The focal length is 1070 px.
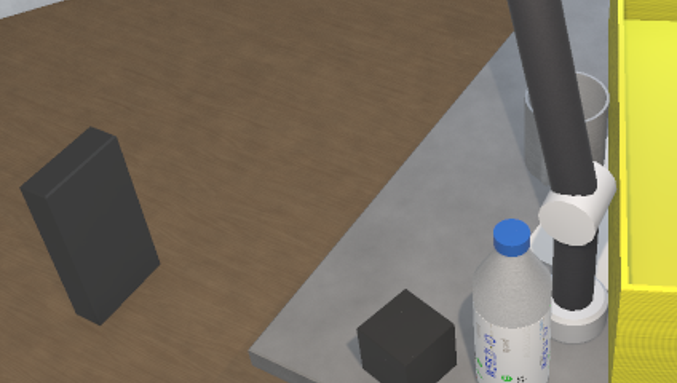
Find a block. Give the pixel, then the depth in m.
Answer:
[407, 347], 0.960 m

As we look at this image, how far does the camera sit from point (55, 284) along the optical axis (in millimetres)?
2416

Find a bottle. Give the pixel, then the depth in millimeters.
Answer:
(511, 319), 880 millimeters

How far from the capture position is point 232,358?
221.4 cm

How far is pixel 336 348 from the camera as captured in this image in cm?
104.7

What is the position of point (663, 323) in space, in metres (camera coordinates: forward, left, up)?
(0.860, -0.265, -0.108)

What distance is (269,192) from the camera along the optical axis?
2.545 m

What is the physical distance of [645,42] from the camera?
1321mm

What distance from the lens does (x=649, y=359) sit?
897mm

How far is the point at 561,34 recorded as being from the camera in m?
0.804

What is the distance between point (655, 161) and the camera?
116.9cm
